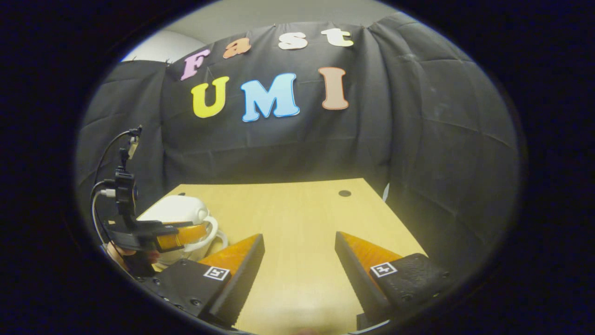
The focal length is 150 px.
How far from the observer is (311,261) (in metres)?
0.319

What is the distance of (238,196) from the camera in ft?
2.088

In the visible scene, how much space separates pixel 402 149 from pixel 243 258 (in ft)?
2.742

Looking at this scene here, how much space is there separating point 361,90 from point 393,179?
611mm

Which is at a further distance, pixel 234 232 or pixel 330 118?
pixel 330 118

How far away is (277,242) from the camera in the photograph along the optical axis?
389 mm

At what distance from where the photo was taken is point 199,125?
2.648ft

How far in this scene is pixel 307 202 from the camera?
1.911 feet

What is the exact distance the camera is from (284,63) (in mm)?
667

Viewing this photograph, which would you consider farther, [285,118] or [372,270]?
[285,118]

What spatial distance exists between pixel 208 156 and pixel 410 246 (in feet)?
3.762

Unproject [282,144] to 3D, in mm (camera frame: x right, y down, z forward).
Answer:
(-88, -175, 818)

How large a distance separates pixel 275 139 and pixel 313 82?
43.9 centimetres

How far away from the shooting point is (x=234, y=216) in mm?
502

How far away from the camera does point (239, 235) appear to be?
410mm

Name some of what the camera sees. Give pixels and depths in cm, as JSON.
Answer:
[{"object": "bare wooden desk", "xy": [302, 209], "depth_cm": 53.6}]

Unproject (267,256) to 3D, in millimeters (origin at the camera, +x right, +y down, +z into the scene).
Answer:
(-84, 260, 336)

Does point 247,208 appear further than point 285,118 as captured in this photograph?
No
